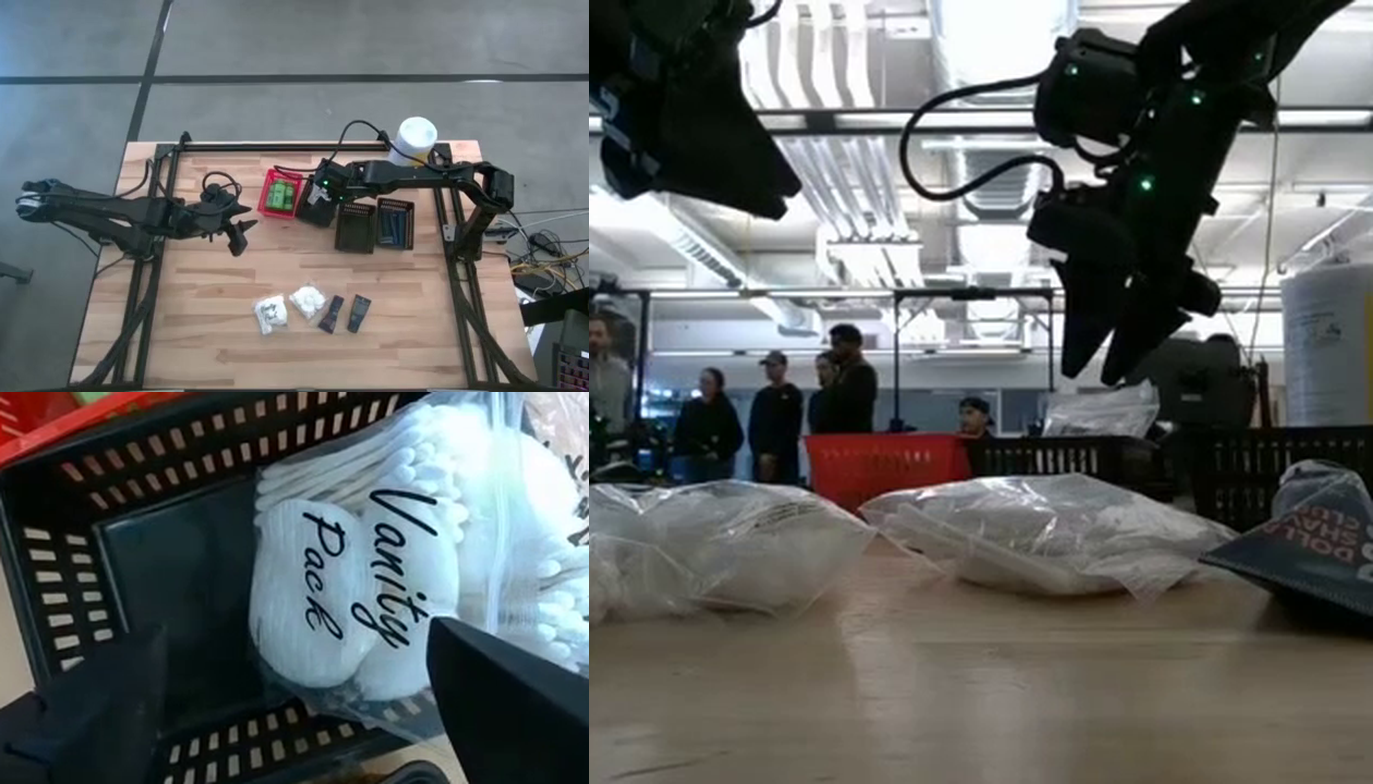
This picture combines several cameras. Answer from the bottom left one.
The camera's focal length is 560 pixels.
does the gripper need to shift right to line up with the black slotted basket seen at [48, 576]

No

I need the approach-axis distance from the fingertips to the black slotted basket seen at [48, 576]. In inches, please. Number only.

2.4

